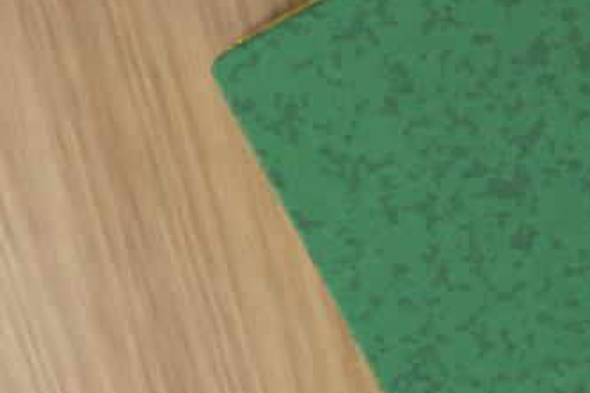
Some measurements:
How far must you still advance to be level with pixel (279, 240), in cm? Return JSON.
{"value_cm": 6.6}
Current distance from fingertips to the sponge at (484, 187), in cm? Return JSON.
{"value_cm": 6.5}
How far do the fingertips need to slide left or right to match up with pixel (279, 240), in cm? Return JSON. Count left as positive.
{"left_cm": -0.9}
